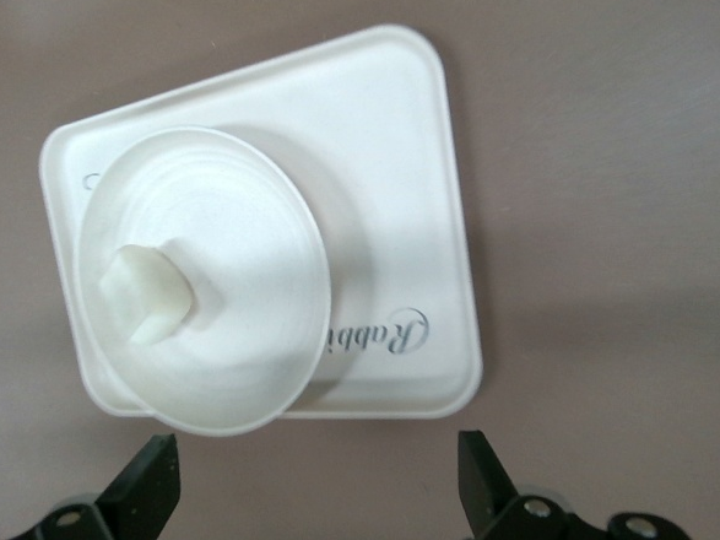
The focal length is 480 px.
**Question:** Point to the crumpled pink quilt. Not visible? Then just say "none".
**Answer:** none

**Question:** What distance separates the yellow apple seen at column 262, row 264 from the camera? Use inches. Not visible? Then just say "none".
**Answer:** none

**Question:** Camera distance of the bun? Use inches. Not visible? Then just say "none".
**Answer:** 11.4

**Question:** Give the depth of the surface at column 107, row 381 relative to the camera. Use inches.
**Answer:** 14.7

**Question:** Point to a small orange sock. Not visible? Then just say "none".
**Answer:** none

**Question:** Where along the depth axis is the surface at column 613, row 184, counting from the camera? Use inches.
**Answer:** 9.5

